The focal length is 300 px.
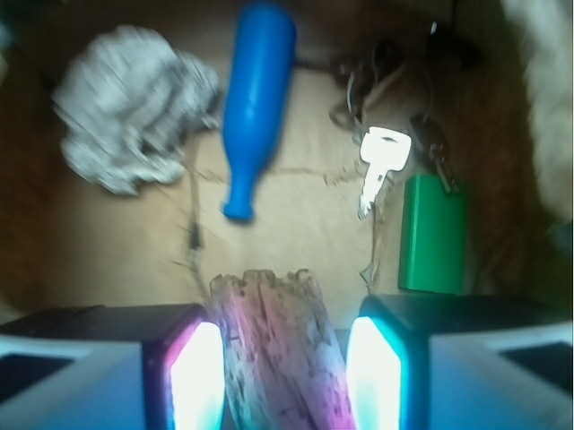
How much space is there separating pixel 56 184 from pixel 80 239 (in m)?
0.040

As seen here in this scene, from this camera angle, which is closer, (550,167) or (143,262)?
(550,167)

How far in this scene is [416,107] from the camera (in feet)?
0.556

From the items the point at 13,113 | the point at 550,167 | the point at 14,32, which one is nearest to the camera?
the point at 550,167

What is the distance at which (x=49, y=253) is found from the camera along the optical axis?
175 millimetres

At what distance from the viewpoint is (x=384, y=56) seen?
6.54 inches

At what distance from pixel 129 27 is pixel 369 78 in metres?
0.144

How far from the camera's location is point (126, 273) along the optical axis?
0.568 feet

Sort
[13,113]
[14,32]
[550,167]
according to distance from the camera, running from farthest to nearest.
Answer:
1. [13,113]
2. [14,32]
3. [550,167]

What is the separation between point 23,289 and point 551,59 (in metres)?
0.261

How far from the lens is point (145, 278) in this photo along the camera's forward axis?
0.172 metres

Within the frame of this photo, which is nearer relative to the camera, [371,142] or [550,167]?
[550,167]

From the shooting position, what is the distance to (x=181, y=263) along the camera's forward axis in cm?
17.2

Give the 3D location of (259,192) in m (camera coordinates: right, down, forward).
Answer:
(-0.008, -0.016, 0.179)

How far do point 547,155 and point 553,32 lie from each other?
34mm

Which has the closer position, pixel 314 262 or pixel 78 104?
pixel 78 104

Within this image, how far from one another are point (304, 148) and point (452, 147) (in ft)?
0.274

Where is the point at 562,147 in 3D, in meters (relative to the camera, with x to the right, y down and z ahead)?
(0.077, -0.019, 0.070)

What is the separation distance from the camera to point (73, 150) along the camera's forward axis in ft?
0.459

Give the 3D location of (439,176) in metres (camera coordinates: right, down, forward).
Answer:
(0.091, -0.024, 0.159)

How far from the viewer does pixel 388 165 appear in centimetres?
17.0

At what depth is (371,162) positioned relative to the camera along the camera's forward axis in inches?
6.74

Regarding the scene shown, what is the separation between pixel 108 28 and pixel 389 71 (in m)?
0.163
